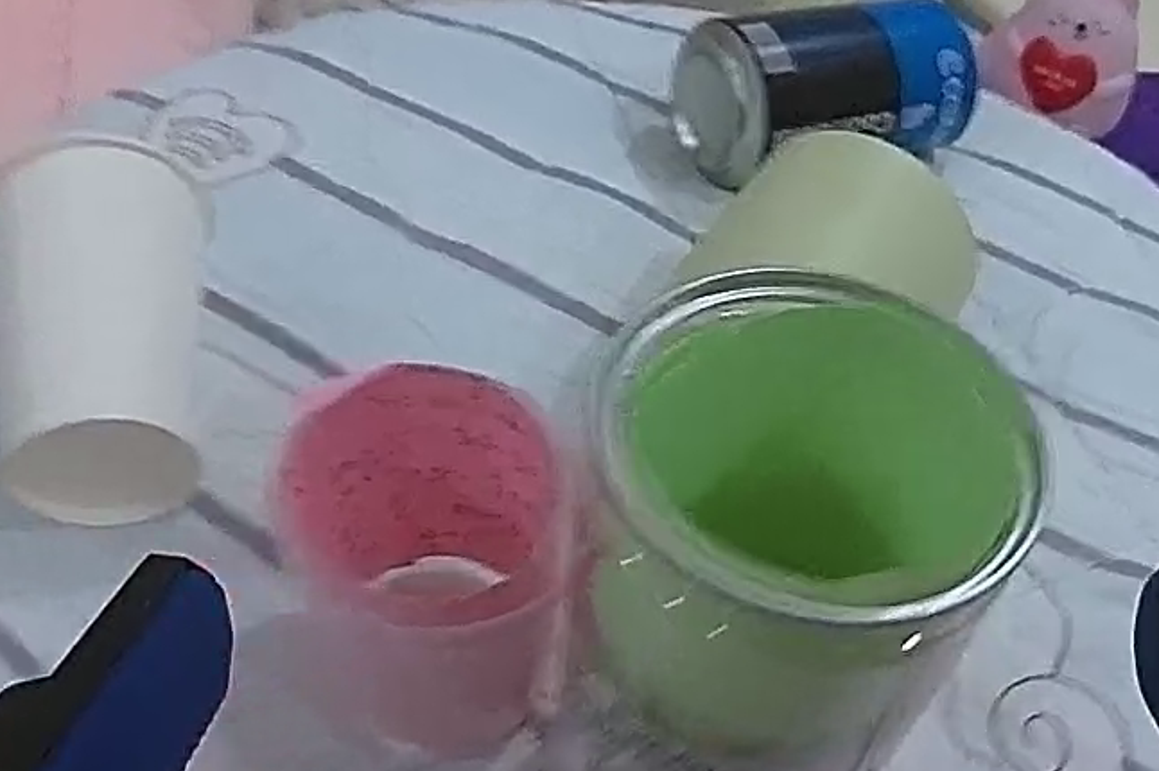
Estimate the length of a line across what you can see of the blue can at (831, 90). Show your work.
Physical size ≈ 12.0 cm
Edges: (674, 111), (976, 72)
Size in the image = √((976 - 674)² + (111 - 72)²) = 305 px
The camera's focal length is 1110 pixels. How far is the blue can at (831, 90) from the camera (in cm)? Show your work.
Distance = focal length · physical size / size in the image = 1110 · 12.0 / 305 = 43.7 cm
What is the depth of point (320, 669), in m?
0.236
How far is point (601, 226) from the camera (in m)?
0.380
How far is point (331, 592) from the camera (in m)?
0.189
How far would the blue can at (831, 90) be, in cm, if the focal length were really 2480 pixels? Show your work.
Distance = focal length · physical size / size in the image = 2480 · 12.0 / 305 = 97.6 cm
